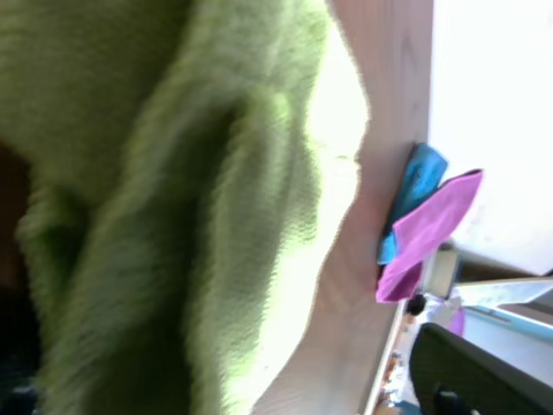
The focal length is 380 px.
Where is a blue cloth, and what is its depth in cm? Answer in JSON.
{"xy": [426, 167], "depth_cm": 51.5}
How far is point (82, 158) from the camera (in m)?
0.071
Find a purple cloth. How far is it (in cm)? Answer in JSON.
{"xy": [424, 229], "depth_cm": 50.5}
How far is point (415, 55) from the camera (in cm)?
39.0
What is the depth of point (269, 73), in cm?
8.1
